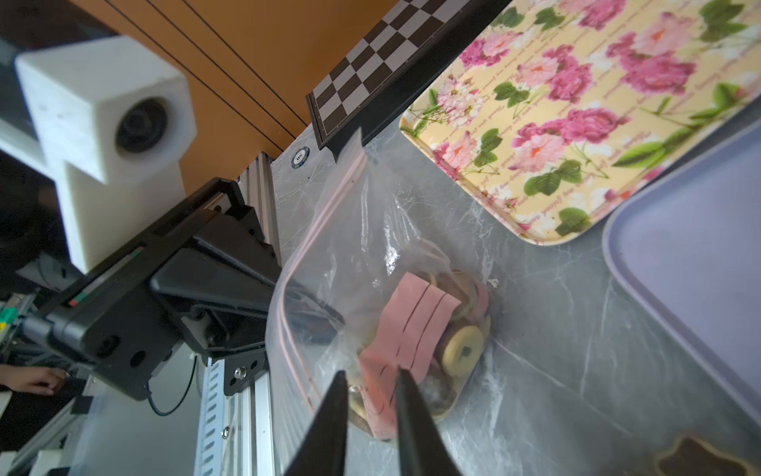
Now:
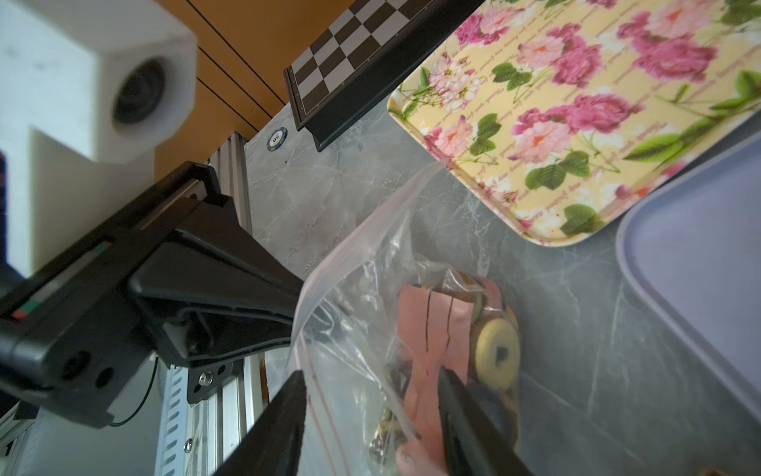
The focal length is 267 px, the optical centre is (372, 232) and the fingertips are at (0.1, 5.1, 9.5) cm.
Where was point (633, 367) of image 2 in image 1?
[621, 351]
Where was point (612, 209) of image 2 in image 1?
[599, 211]
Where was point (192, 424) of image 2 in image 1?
[228, 414]
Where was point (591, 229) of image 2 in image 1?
[580, 228]
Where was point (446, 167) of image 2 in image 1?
[452, 178]
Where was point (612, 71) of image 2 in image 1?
[602, 87]
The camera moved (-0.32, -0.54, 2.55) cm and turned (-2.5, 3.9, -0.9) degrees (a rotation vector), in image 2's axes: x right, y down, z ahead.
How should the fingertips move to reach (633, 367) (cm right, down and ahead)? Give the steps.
Same point in image 1: (621, 351)
Lens distortion: small
Corrected for the turn = (621, 351) rotated by (2.5, -3.9, 0.9) degrees = (583, 334)
Disparity in x = 583 - 633 = -50 px
Pixels from centre = 583 - 372 = 211 px
Depth = (focal length · move right - pixels from centre · move ahead) / disparity = (267 · (-0.32) - 211 · 2.55) / (-50) = (-85.44 - 538.05) / (-50) = -623.49 / (-50) = 12.5 cm
Right of the camera ≈ 12.3 cm
Down from the camera ≈ 5.9 cm
From the fingertips = (right, down, depth) - fingertips = (12.3, 5.9, 12.5) - (0.1, 5.1, 9.5) = (12.2, 0.8, 3.0) cm
Between the fingers? no
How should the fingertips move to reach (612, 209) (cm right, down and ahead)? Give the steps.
Same point in image 1: (599, 211)
Lens distortion: small
Corrected for the turn = (599, 211) rotated by (2.5, -3.9, 0.9) degrees = (571, 204)
Disparity in x = 571 - 612 = -41 px
Pixels from centre = 571 - 372 = 199 px
Depth = (focal length · move right - pixels from centre · move ahead) / disparity = (267 · (-0.32) - 199 · 2.55) / (-41) = (-85.44 - 507.45) / (-41) = -592.89 / (-41) = 14.5 cm
Right of the camera ≈ 13.1 cm
Down from the camera ≈ -1.1 cm
From the fingertips = (right, down, depth) - fingertips = (13.1, -1.1, 14.5) - (0.1, 5.1, 9.5) = (13.0, -6.2, 5.0) cm
Between the fingers? no
